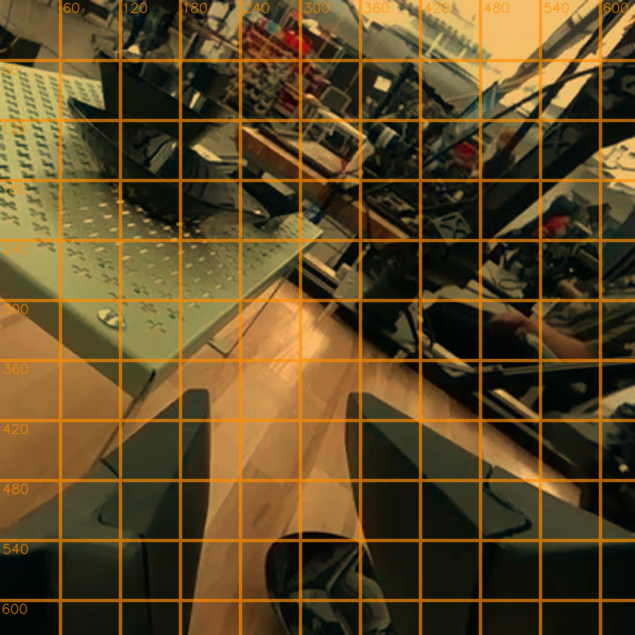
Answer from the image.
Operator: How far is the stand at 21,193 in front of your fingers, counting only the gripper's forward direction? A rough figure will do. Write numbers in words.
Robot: Fourteen centimetres
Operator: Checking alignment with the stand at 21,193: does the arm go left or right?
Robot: Left
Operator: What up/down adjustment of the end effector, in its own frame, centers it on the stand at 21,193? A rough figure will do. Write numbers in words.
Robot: Three centimetres up
